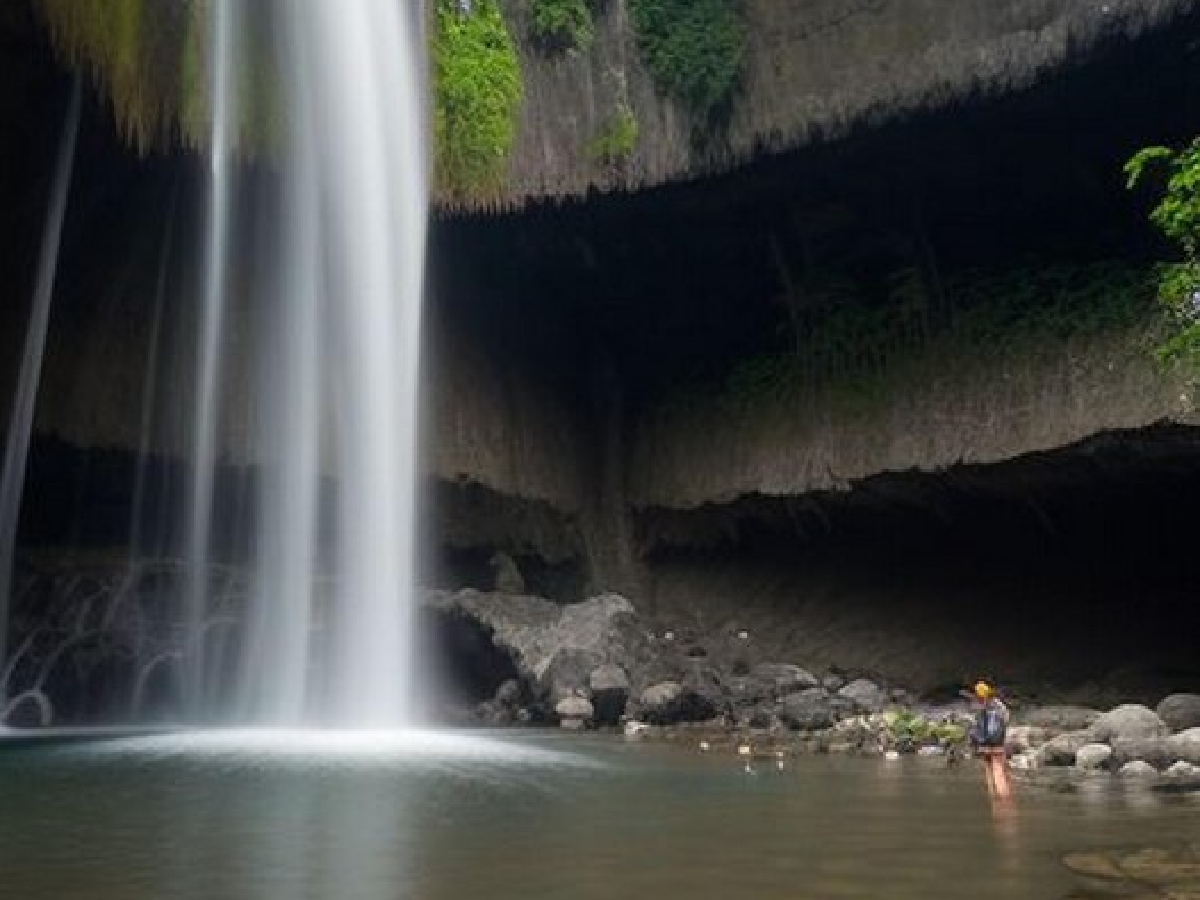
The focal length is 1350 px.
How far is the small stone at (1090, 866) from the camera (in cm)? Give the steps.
Opposite edges: (1062, 861), (1121, 869)
Physical size: about 24.1 cm
Size in the image = sqrt((1121 - 1062)^2 + (869 - 861)^2) = 60 px
Depth = focal length * physical size / size in the image = 1350 * 24.1 / 60 = 542.3 cm
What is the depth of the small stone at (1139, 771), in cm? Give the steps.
Opposite edges: (1116, 770), (1158, 776)
Physical size: about 29.7 cm
Size in the image = sqrt((1158 - 1116)^2 + (776 - 770)^2) = 42 px
Depth = focal length * physical size / size in the image = 1350 * 29.7 / 42 = 954.6 cm
